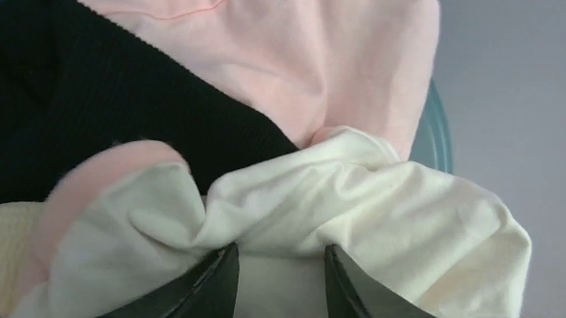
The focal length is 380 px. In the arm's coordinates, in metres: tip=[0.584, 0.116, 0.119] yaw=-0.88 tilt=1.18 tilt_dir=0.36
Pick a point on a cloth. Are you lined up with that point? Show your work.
Cloth: at (127, 222)
Going straight down, the gripper lands at: (282, 251)
Offset right in the image ~ -0.061 m
Offset up in the image ~ 0.004 m
Image right, in the arm's axes = (cos(yaw), sin(yaw)) = (cos(-0.88), sin(-0.88)) = (0.637, -0.771)
Image up, in the arm's axes = (-sin(yaw), cos(yaw)) = (0.771, 0.637)
Move = offset right * image right + offset up * image up = -0.061 * (0.637, -0.771) + 0.004 * (0.771, 0.637) = (-0.036, 0.050) m
Target = tip + move = (0.584, 0.116) + (-0.036, 0.050) = (0.548, 0.166) m
Distance to move = sqrt((-0.036)**2 + 0.050**2) = 0.062 m
Lined up (within 0.02 m)? 0.062 >= 0.02, so no
